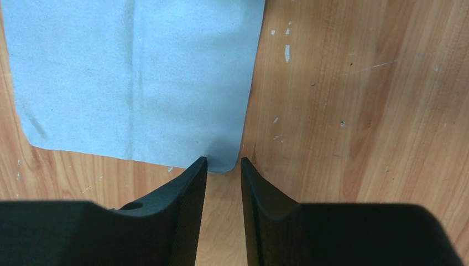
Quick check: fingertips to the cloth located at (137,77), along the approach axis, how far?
About 0.029 m, forward only.
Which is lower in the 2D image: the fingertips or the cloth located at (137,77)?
The fingertips are lower in the 2D image.
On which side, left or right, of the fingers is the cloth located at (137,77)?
left
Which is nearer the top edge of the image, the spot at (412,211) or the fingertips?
The fingertips are closer to the top edge than the spot at (412,211).
